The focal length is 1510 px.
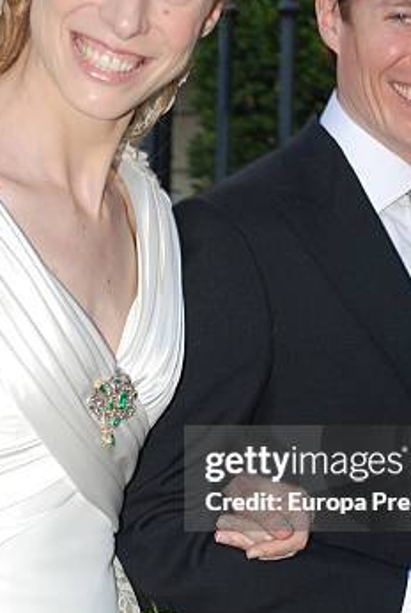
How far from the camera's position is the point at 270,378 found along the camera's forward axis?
2.60m

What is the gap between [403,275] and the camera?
2.71 metres

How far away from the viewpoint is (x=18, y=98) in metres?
2.49

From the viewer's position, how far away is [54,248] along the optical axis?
240cm

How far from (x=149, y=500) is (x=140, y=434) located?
15cm

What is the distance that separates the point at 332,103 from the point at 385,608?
1021 mm

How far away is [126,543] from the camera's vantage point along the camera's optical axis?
250 centimetres

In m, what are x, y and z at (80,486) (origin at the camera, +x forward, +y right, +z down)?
(2.32, -0.19, 0.27)

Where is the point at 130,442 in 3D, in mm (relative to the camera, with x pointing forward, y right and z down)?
(2414, -119, 215)

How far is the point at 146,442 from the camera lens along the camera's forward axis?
2.54 meters

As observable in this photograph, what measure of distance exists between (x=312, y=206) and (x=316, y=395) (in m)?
0.37

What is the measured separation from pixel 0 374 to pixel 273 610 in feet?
2.06

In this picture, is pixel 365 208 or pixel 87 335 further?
pixel 365 208

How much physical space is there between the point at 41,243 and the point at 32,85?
28 centimetres

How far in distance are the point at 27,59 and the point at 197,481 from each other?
2.48 feet

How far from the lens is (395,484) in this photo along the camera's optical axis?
267 centimetres

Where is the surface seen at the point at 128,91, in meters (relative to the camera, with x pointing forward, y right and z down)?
(2.46, -0.12, -0.35)

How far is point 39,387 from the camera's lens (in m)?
2.26

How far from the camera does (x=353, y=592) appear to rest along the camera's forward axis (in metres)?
2.48
